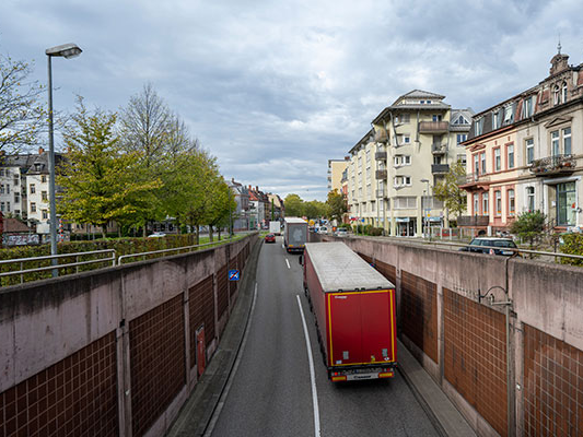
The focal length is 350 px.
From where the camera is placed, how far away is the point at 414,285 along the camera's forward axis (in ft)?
44.4

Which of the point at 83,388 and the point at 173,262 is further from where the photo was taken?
the point at 173,262

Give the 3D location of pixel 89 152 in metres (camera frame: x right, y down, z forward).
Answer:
(-11.15, -3.65, 20.03)

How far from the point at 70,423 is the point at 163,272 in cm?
420

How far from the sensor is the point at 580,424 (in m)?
5.34

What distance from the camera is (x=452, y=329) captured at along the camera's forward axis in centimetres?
1019

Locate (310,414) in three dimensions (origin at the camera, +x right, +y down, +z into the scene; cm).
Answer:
(54, 560, 1011)

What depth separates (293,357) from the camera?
14.3m

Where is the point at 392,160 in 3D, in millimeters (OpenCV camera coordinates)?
(16414, -9516, 57192)

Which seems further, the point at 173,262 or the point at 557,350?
the point at 173,262

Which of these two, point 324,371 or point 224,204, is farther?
point 224,204

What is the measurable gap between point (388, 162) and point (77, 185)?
48.5 m

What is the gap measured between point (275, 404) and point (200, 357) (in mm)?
3389

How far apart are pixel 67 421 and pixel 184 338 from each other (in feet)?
18.2

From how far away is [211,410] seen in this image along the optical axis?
34.0 ft

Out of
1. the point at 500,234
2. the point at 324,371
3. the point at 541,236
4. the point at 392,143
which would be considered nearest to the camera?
the point at 324,371

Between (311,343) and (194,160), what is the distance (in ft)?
66.5

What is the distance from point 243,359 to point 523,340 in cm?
1051

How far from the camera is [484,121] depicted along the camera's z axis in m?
34.7

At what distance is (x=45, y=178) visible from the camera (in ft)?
211

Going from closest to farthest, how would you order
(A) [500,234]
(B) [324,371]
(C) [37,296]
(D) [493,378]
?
(C) [37,296]
(D) [493,378]
(B) [324,371]
(A) [500,234]

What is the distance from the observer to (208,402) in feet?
35.4

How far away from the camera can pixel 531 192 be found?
92.9 feet
